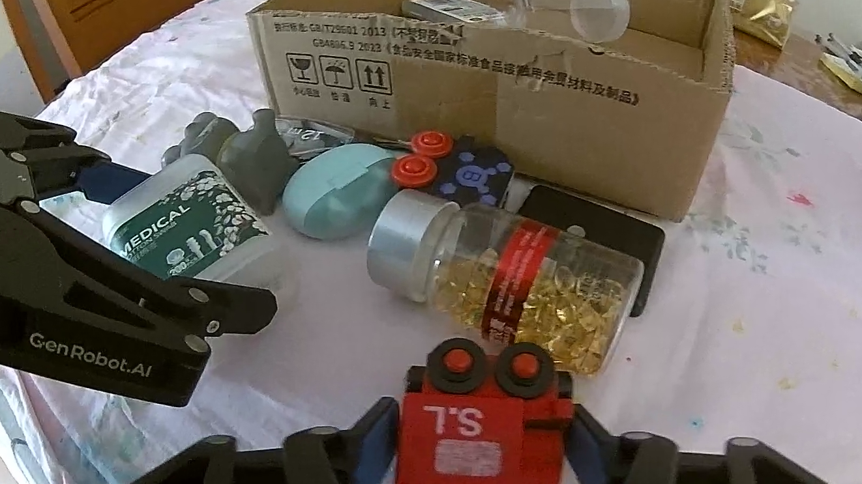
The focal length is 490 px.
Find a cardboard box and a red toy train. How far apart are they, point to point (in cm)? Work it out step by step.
Cardboard box: at (620, 121), depth ≈ 18.9 cm
Red toy train: at (482, 427), depth ≈ 12.4 cm
Gap across the image ≈ 12.2 cm
Depth gap = 18.9 - 12.4 = 6.5 cm
Total distance = √(gap across the image² + depth gap²) = √(12.2² + 6.5²) = 13.8 cm
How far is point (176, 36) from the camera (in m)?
0.379
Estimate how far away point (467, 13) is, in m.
0.313
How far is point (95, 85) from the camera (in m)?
0.326
